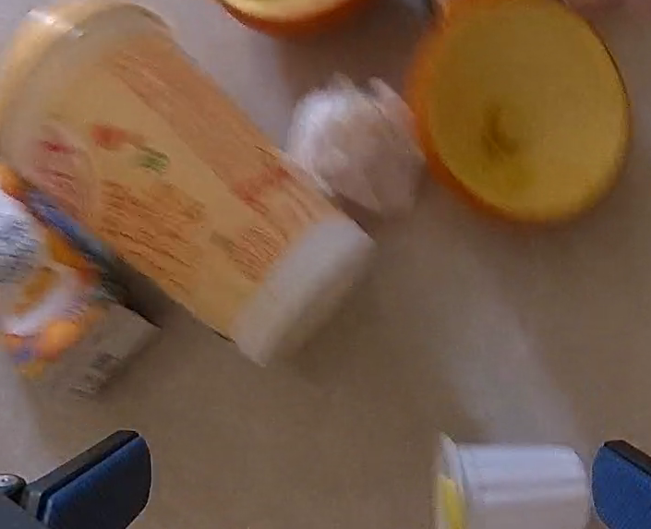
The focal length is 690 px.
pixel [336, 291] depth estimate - 7.8 in.
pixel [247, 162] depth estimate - 7.7 in.
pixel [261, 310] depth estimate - 7.5 in.
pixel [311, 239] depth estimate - 7.5 in.
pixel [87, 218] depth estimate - 8.2 in.
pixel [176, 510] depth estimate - 9.0 in.
